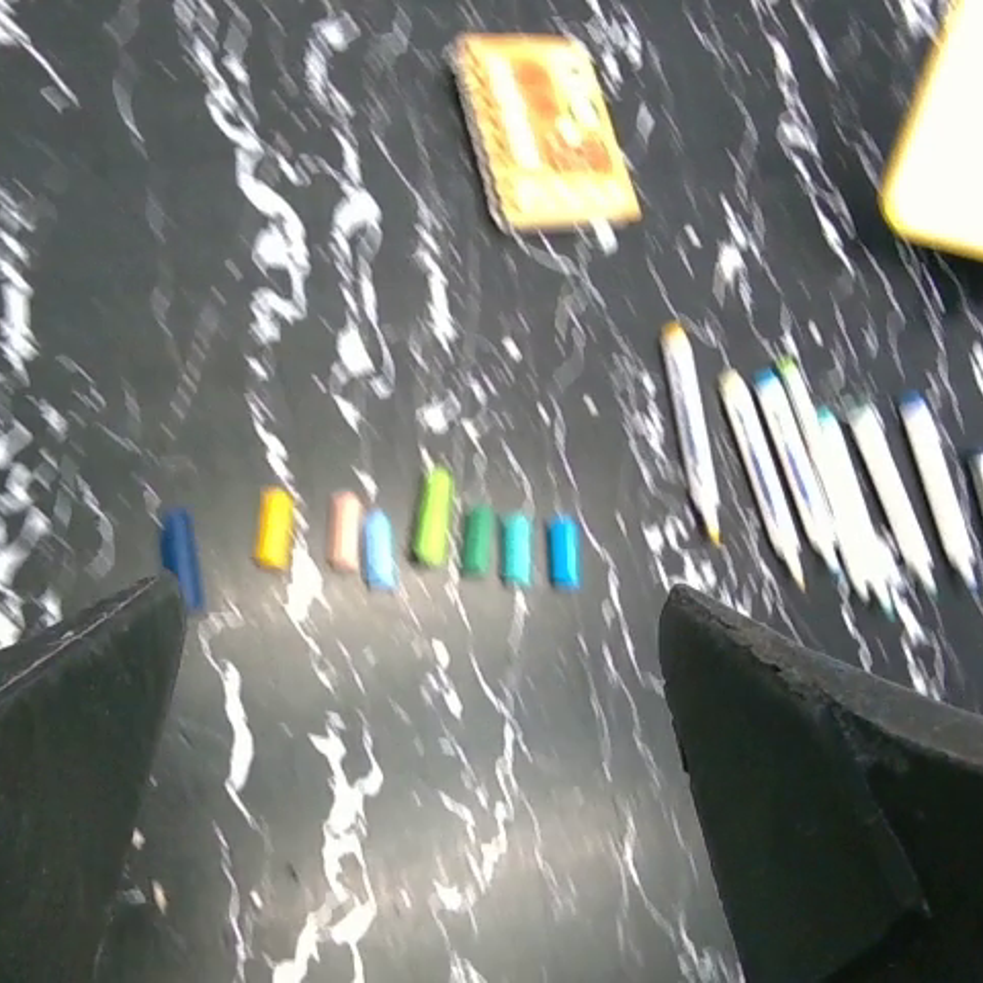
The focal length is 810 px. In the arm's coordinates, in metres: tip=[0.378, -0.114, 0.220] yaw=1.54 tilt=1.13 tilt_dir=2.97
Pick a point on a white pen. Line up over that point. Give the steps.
White pen: at (738, 404)
Spot straight below the gripper: (285, 651)
Offset right in the image ≈ 0.228 m
Offset up in the image ≈ 0.131 m
Image right, in the arm's axes = (cos(yaw), sin(yaw)) = (cos(1.54), sin(1.54)) = (0.031, 1.000)
Image up, in the arm's axes = (-sin(yaw), cos(yaw)) = (-1.000, 0.031)
Move = offset right * image right + offset up * image up = 0.228 * (0.031, 1.000) + 0.131 * (-1.000, 0.031) = (-0.124, 0.232) m
Target = tip + move = (0.378, -0.114) + (-0.124, 0.232) = (0.254, 0.118) m
Distance to move = sqrt((-0.124)^2 + 0.232^2) = 0.263 m
Already lined up (within 0.02 m)? 0.263 >= 0.02, so no
